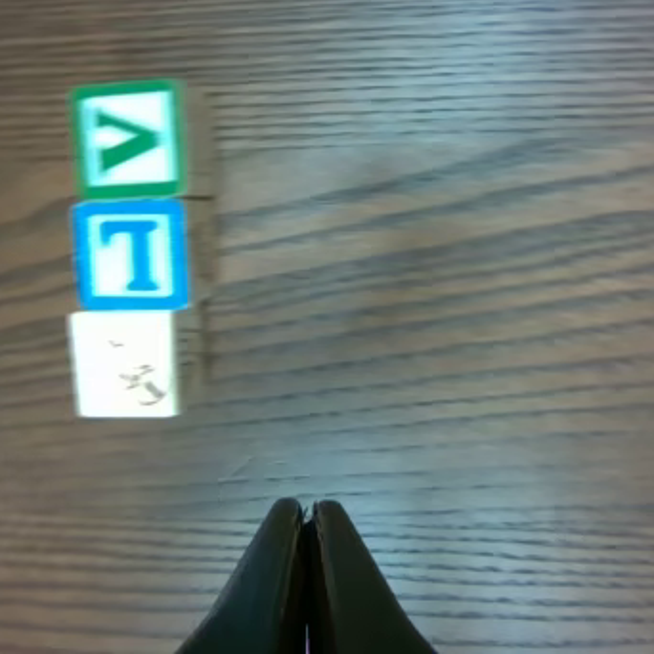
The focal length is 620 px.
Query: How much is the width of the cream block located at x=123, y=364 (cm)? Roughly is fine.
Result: Roughly 3 centimeters.
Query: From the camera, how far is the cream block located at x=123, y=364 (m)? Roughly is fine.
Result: The depth is 0.17 meters.
